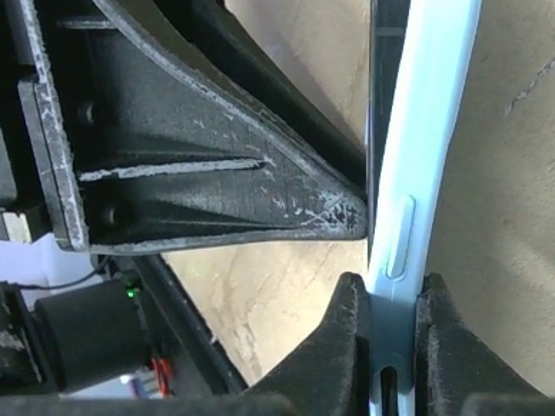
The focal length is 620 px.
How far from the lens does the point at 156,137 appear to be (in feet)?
0.59

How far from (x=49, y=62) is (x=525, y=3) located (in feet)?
0.39

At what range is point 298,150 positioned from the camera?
0.548 ft

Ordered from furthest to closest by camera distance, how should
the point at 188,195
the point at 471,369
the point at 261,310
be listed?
1. the point at 261,310
2. the point at 188,195
3. the point at 471,369

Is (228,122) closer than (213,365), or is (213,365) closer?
(228,122)

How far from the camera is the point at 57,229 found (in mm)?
188

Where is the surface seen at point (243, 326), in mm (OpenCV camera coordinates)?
(-16, 62, 331)

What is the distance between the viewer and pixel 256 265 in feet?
0.99

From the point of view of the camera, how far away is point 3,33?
17.5 centimetres

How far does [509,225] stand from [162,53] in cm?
9.9

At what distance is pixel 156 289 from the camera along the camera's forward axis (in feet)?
1.36

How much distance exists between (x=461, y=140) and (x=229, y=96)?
0.06 metres

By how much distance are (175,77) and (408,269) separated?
0.281 ft

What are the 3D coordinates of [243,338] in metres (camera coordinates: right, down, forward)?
(-0.016, 0.069, 0.335)

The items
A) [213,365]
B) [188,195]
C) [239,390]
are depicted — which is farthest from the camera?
[213,365]

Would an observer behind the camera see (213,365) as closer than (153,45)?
No

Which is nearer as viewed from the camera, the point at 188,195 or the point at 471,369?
the point at 471,369

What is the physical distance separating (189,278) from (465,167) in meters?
0.24

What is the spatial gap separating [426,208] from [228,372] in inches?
10.47

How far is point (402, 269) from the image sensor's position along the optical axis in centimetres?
11.9

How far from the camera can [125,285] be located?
42.2 centimetres

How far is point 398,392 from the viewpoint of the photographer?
4.91 inches

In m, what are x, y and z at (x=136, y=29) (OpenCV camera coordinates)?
(-0.033, -0.043, 0.159)
